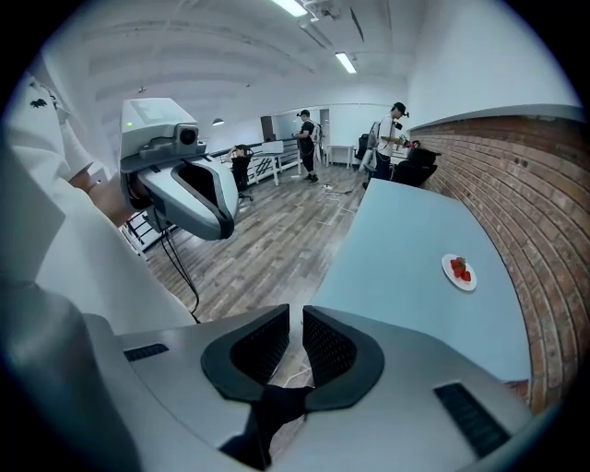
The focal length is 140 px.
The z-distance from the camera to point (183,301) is 1.10 meters.
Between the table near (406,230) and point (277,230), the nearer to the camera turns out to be the table near (406,230).
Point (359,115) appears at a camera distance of 2.97 meters.
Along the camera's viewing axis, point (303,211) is 2.12 meters out.
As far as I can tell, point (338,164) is 4.17 meters from the camera.
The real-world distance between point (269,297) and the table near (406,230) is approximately 1.08 meters.
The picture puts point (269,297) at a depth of 1.13 meters.
